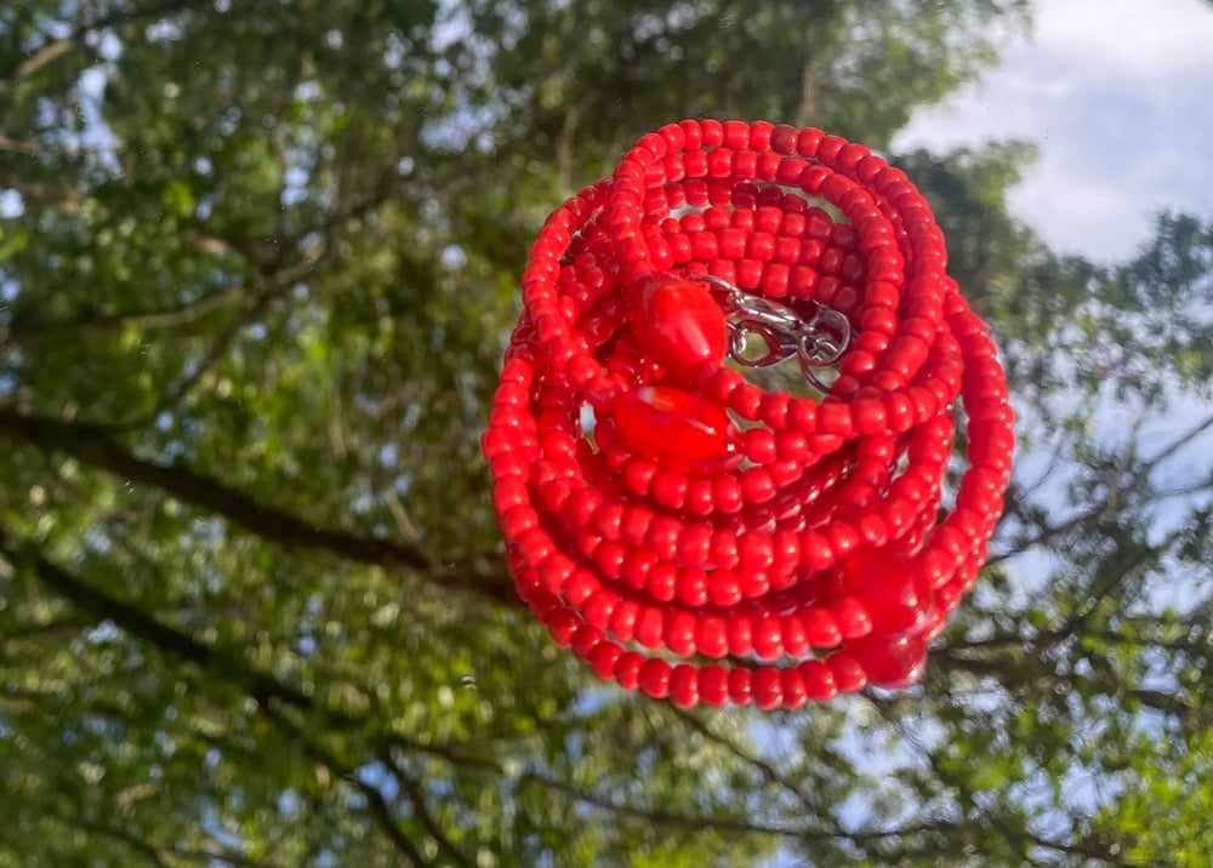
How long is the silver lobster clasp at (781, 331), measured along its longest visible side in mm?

21 millimeters

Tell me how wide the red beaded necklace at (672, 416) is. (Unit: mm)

70 millimeters

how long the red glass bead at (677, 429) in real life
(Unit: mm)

16 millimeters

